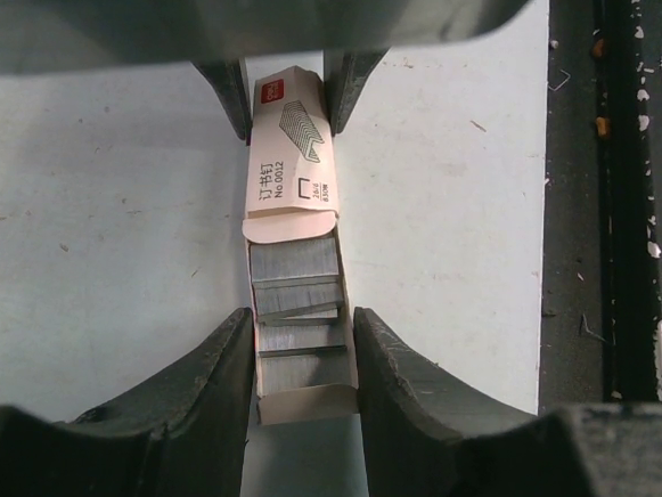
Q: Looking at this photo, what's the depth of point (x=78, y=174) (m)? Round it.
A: Roughly 0.17 meters.
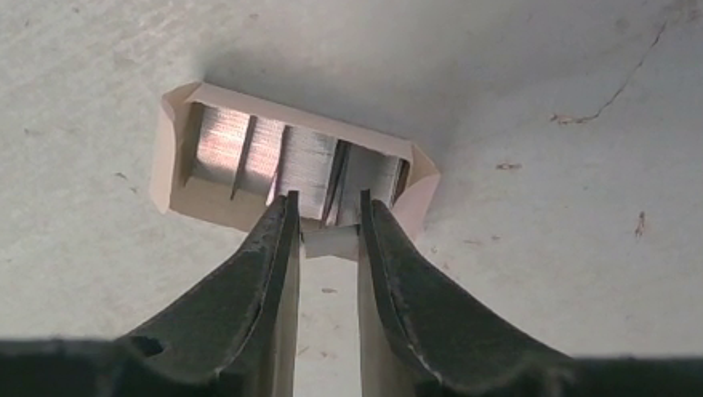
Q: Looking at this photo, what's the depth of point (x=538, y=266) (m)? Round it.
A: Roughly 0.19 meters.
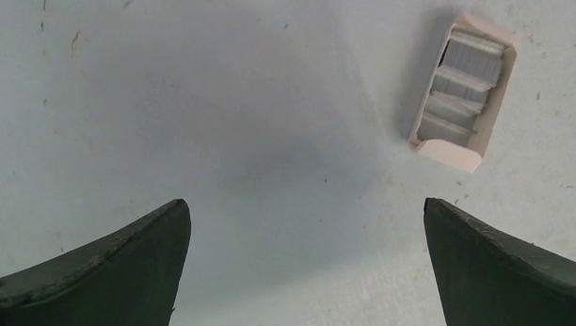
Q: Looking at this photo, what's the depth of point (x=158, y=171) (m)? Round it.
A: Roughly 0.18 meters.
